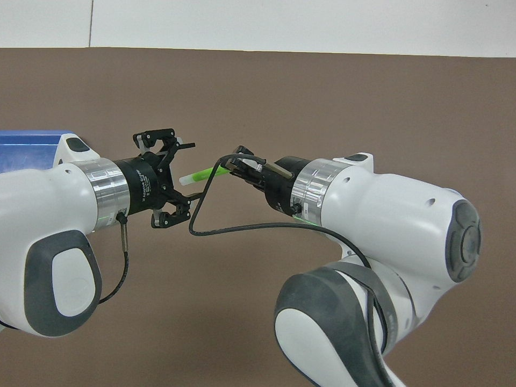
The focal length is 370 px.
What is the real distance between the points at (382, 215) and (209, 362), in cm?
63.7
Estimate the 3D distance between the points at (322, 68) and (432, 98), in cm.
28.5
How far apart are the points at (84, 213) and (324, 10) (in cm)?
83.8
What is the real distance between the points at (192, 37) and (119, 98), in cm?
24.2
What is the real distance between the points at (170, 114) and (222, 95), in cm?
13.6
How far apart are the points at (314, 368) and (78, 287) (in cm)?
24.9
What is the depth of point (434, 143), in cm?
89.8
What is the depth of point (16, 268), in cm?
35.4
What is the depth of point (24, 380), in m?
0.812
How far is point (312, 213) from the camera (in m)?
0.405
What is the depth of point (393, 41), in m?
0.944
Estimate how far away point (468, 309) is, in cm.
85.0
